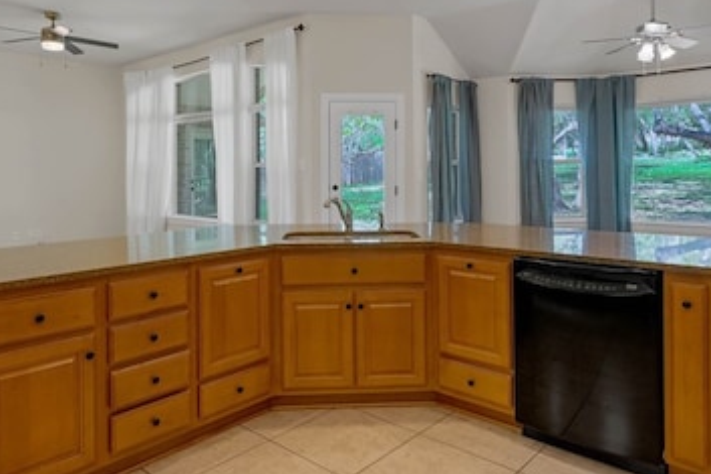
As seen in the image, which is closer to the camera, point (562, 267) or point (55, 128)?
point (562, 267)

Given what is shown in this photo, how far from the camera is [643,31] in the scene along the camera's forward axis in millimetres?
3786

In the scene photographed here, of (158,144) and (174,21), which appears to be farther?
(158,144)

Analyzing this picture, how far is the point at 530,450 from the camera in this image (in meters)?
2.52

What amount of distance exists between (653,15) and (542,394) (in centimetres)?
364

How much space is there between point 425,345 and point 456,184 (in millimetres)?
3258

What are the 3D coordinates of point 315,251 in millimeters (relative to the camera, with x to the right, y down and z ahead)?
(-204, 57, 2778)

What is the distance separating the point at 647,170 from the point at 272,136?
14.4ft

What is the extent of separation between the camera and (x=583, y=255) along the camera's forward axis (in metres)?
2.30

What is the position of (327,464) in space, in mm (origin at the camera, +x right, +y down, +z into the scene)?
(-118, 944, 2407)

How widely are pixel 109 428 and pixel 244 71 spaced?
426 cm

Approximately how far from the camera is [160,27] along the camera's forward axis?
5.51 metres

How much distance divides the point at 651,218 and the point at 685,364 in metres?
4.78

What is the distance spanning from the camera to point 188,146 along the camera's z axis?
6999mm

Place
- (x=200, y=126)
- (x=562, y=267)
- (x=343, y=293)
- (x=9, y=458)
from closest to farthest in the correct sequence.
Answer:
(x=9, y=458) → (x=562, y=267) → (x=343, y=293) → (x=200, y=126)

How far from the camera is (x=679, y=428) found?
218 cm

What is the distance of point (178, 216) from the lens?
7043mm

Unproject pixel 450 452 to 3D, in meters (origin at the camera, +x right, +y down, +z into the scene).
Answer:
(0.42, 0.93, 2.49)

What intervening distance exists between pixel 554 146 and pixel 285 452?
5.30 metres

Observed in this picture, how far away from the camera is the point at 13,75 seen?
22.1ft

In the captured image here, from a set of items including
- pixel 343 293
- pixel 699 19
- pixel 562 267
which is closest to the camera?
pixel 562 267

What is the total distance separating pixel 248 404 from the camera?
109 inches

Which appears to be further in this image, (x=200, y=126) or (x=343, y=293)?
(x=200, y=126)
